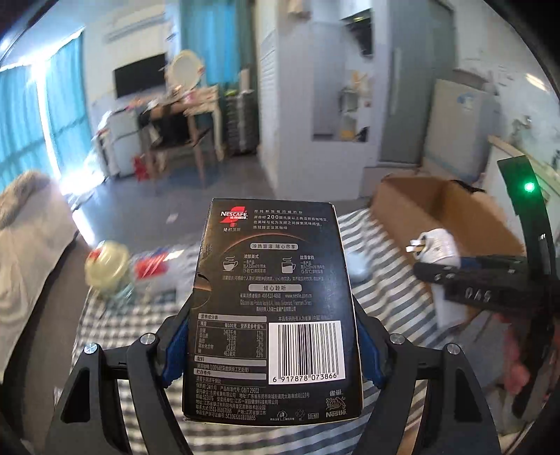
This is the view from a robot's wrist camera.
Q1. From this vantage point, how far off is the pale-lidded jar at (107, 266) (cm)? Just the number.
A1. 24.3

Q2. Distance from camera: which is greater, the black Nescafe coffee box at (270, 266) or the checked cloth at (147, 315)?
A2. checked cloth

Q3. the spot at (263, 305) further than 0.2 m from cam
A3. No

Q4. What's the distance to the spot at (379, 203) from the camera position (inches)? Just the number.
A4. 13.8

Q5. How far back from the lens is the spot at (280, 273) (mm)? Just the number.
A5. 99

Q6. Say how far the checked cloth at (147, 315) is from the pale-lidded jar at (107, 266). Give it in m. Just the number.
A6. 0.093

